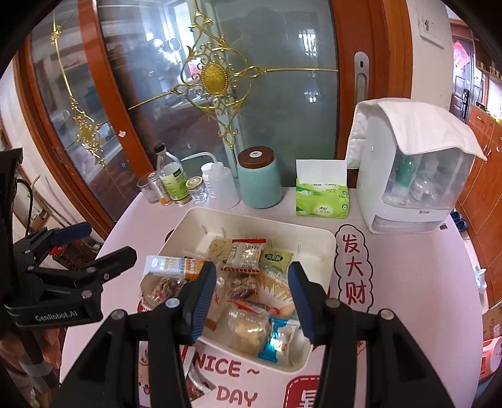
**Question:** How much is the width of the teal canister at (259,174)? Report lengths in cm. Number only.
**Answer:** 10

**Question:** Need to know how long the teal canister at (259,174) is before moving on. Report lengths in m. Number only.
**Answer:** 0.16

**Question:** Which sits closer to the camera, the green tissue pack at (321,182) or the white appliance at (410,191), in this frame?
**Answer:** white appliance

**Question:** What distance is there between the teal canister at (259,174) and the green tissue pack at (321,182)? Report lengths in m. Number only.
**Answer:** 0.15

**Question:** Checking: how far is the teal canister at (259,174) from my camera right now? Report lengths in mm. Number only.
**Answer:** 426

